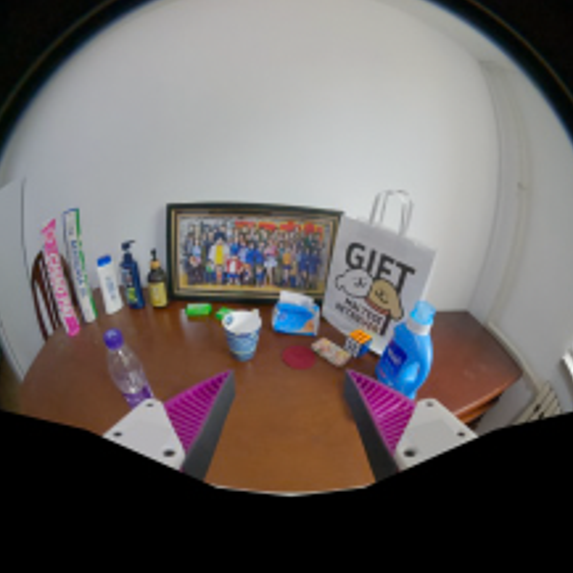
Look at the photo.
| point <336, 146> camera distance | 27.0 in |
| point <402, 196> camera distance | 30.5 in |
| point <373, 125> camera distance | 25.6 in |
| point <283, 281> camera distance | 32.0 in |
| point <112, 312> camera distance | 25.2 in |
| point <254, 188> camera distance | 28.7 in |
